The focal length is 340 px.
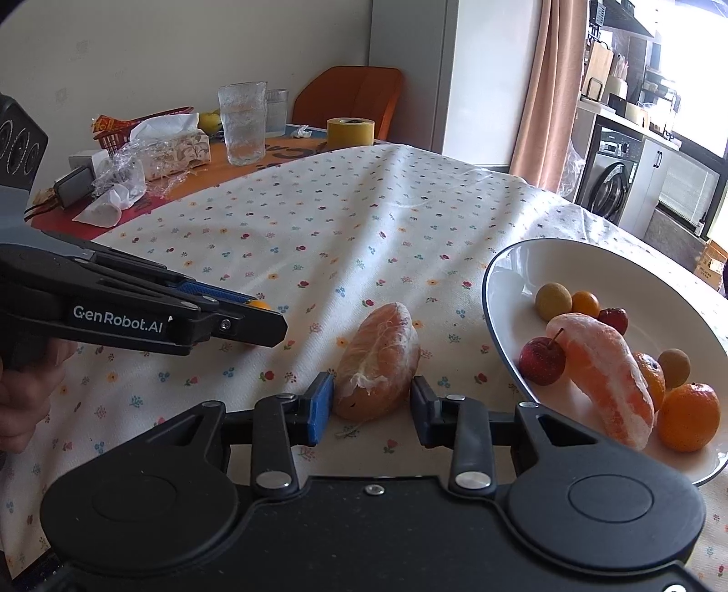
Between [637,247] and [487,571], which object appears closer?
[487,571]

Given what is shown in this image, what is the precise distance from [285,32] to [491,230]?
48.28 inches

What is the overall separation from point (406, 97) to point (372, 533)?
1.214 metres

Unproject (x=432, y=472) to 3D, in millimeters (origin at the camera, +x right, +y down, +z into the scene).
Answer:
(27, 78, 139)

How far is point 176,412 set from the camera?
5.89 inches

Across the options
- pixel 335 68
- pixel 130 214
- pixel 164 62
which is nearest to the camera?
pixel 130 214

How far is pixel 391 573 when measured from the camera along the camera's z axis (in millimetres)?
36

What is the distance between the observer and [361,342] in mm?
170

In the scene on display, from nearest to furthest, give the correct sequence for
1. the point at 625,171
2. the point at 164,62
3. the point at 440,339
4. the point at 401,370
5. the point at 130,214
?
the point at 401,370 < the point at 440,339 < the point at 130,214 < the point at 164,62 < the point at 625,171

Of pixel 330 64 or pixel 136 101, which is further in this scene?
pixel 330 64

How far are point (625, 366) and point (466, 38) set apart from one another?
102.5 centimetres

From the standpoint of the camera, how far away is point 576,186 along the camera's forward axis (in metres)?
1.304

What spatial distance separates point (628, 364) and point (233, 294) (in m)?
0.211

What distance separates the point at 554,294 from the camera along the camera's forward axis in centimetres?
20.4

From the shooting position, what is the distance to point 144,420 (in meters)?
0.140

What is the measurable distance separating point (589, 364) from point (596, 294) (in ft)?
0.384

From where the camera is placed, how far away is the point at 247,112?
424 mm

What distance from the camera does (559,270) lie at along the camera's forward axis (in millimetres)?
232

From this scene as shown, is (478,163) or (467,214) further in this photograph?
(478,163)

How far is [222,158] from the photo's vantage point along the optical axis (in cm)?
49.0

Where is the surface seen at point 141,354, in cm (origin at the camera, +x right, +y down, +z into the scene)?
(-14.3, 3.3, 17.2)

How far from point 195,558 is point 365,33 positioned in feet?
5.061

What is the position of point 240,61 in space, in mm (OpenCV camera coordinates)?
(-494, -882, 951)
